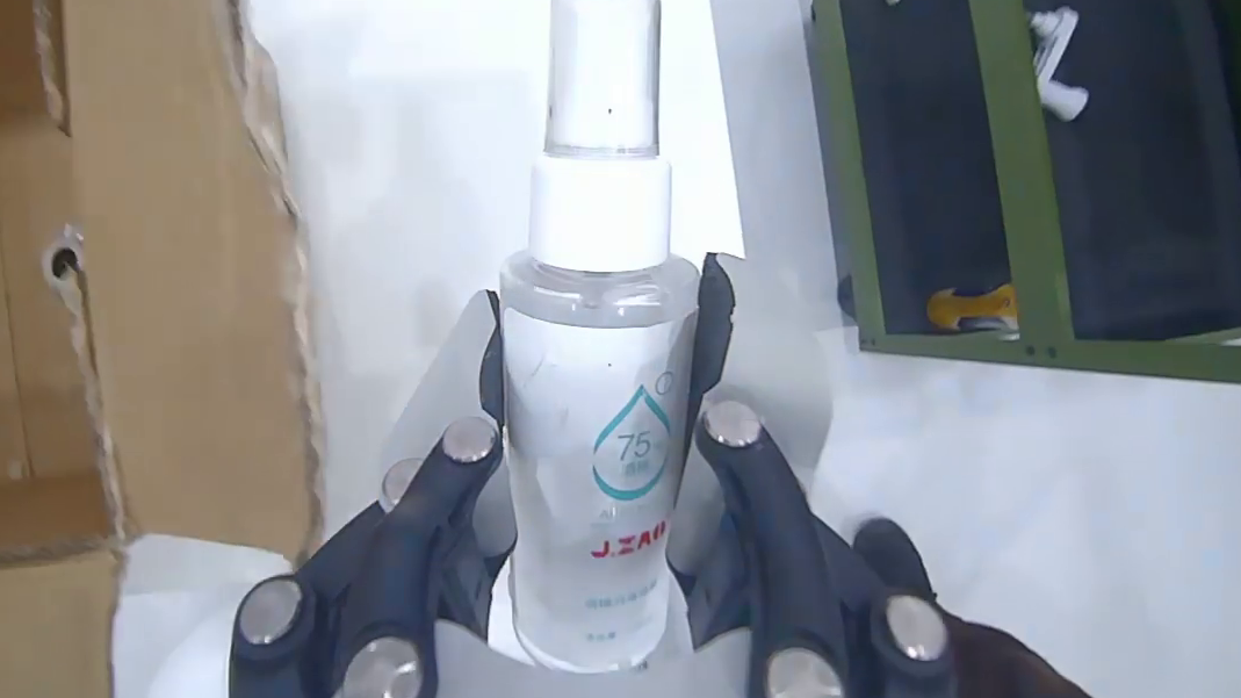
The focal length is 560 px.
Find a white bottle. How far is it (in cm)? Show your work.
Position in the image: (598, 302)
Opposite edges: (502, 319), (693, 330)
Span in the image = √((693 − 502)² + (330 − 319)²) = 191 px
Real span ≈ 3.6 cm
Distance from the camera = focal length × real span / span in the image = 560 × 3.6 / 191 = 10.6 cm
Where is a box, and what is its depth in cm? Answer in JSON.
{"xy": [26, 443], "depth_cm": 31.6}
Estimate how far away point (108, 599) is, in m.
0.174
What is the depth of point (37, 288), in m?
0.318
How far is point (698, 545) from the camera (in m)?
0.087
